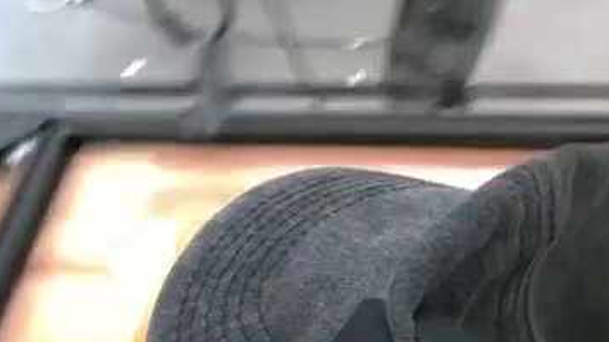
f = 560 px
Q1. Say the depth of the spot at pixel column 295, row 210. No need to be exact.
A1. 0.14m

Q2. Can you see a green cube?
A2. nope

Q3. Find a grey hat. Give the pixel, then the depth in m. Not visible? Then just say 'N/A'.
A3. column 513, row 313, 0.11m

